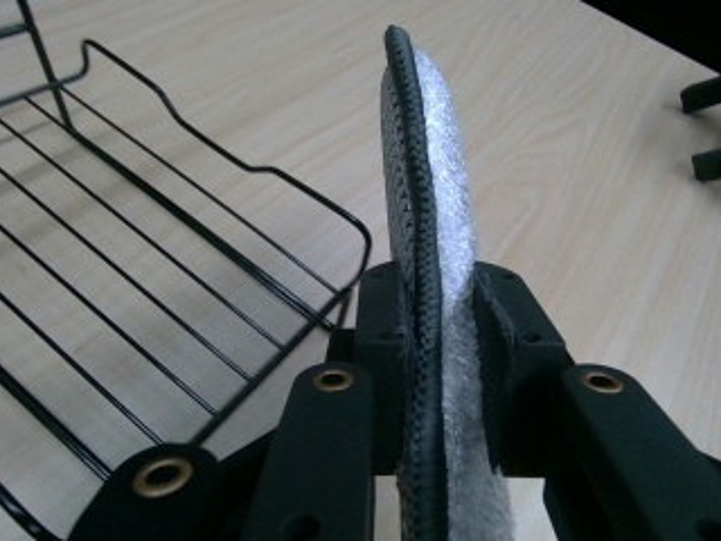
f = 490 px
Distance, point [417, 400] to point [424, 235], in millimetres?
35
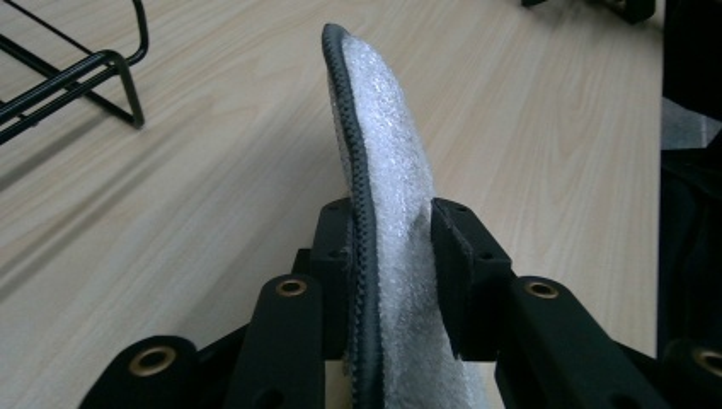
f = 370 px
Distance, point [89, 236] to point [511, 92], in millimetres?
259
